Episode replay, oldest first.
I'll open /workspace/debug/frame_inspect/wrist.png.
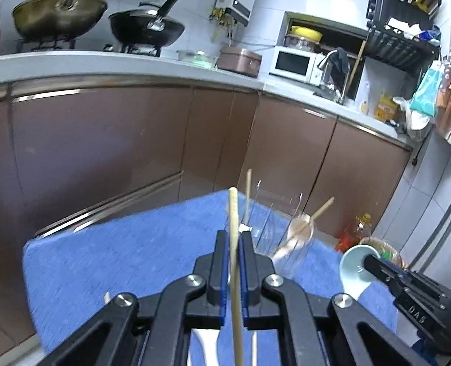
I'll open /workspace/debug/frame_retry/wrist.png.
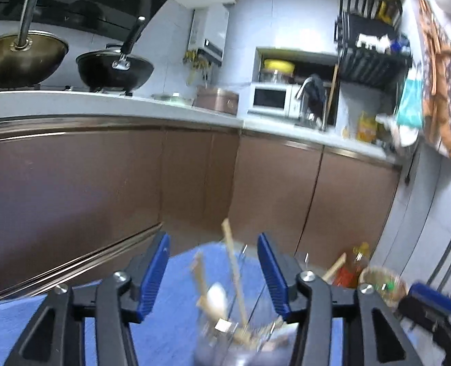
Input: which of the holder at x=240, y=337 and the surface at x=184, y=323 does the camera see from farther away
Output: The surface at x=184, y=323, by depth.
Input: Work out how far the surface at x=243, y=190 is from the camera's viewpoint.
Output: It's about 117cm away.
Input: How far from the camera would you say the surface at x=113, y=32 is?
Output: It's about 73cm away.
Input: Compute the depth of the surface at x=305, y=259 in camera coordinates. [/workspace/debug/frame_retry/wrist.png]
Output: It's 107cm away.
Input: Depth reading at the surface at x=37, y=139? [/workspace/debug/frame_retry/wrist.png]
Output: I'd estimate 25cm.
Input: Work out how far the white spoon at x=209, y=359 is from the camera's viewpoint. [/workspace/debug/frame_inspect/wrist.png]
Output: Approximately 23cm.
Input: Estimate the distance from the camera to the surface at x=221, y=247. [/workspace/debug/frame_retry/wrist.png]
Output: I'd estimate 51cm.
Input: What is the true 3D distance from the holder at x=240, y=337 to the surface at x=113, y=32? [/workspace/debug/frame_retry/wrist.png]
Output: Around 120cm.
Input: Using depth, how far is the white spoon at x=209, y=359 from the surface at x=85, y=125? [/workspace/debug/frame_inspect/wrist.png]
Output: About 49cm, straight-line.
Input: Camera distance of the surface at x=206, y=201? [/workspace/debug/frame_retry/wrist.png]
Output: It's 94cm away.
